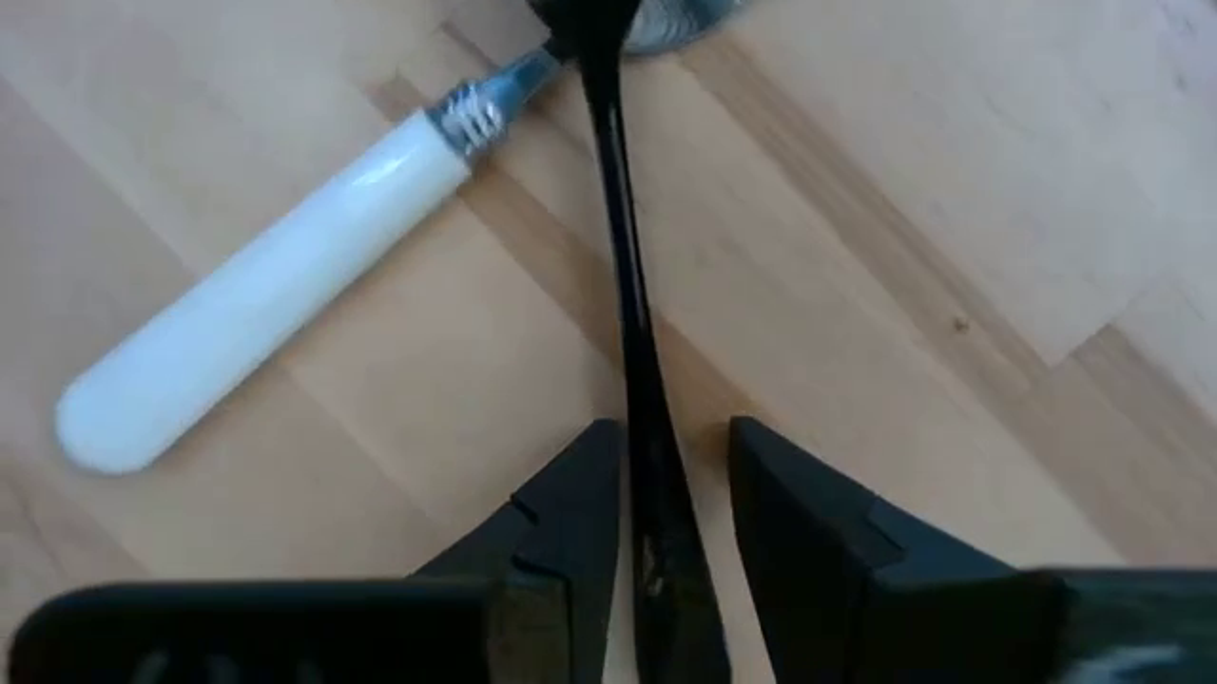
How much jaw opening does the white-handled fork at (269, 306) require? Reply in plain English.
Roughly 15 millimetres.
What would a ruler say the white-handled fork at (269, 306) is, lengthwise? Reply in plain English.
It comes to about 106 millimetres.
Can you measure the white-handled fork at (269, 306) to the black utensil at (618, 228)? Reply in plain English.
Somewhere around 58 millimetres.
